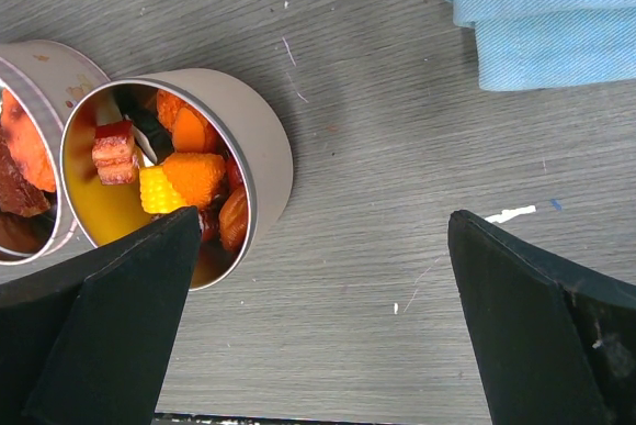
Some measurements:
Give your best guess for how wide the orange chunk near (194,175) is. [millimeters] Just the number. Answer: 34
What distance is there between the food near (25,145) and the orange chunk near (194,175)? [millimeters] Just the number. Answer: 138
Which of these two is further from the camera: the orange chunk near (194,175), the food near (25,145)? Answer: food
